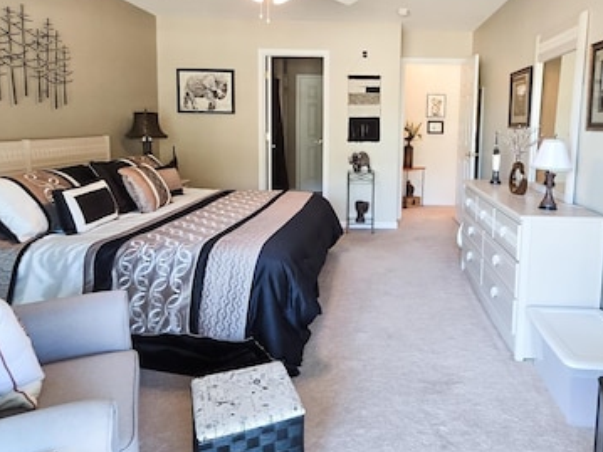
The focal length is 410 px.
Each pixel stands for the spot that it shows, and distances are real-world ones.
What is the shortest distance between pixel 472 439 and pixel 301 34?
171 inches

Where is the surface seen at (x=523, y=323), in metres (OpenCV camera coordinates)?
(1.24, 0.53, 2.22)

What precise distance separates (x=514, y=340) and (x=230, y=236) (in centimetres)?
171

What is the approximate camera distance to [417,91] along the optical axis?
590 cm

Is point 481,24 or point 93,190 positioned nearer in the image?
point 93,190

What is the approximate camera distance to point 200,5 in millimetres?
4269

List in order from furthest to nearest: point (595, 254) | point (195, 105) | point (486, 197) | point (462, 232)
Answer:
1. point (195, 105)
2. point (462, 232)
3. point (486, 197)
4. point (595, 254)

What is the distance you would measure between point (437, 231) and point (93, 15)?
418 centimetres

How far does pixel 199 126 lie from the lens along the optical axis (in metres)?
5.17

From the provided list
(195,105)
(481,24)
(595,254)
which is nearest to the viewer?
(595,254)

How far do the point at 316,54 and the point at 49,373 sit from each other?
13.6ft

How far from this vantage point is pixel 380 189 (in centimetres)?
512

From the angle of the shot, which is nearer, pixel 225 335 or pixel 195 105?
pixel 225 335

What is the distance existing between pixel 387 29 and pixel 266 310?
12.4 ft

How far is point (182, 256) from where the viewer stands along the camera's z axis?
2344 millimetres

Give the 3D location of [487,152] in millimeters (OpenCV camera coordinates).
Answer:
(2236, -885, 4542)

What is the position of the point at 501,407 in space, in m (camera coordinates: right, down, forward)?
(0.96, 0.84, 1.97)

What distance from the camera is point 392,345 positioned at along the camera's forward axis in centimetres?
255

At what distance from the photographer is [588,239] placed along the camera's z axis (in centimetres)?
202

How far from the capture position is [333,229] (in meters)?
3.62

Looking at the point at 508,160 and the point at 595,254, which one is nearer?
the point at 595,254

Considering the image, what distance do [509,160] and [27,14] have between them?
413 cm

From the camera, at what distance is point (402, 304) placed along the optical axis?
10.0 ft
